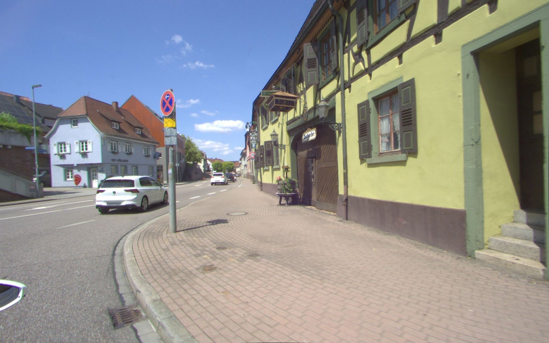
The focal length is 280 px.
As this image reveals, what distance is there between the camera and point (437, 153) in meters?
5.03

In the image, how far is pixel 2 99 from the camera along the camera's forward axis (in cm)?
3505

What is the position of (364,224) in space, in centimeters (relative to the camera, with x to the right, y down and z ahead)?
(231, 119, 726)

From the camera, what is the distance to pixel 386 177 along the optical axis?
6348mm

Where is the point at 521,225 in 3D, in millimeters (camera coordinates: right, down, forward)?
(3877, 729, 4412)

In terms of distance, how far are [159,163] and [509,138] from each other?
49.2 m

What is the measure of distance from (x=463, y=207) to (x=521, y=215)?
2.78ft

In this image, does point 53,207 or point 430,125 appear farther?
point 53,207

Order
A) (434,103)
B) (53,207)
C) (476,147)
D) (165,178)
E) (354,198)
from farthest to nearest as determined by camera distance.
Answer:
(165,178) > (53,207) > (354,198) > (434,103) > (476,147)

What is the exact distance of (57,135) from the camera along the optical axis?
104ft

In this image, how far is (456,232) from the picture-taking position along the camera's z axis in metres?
4.64

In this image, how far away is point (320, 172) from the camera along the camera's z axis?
416 inches

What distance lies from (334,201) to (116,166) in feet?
103

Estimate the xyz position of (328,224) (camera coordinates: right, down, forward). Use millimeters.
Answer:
(1446, 1232, 7540)

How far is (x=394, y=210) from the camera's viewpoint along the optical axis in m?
6.08

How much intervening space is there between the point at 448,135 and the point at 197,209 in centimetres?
937

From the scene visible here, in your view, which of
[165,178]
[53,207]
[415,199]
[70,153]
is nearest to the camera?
[415,199]

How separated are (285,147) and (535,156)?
9.82 metres

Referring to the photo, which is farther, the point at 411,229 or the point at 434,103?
the point at 411,229

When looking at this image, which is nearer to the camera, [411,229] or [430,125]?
[430,125]

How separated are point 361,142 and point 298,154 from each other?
586 centimetres

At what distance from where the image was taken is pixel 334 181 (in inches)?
380

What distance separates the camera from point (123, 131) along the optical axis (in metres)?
34.7
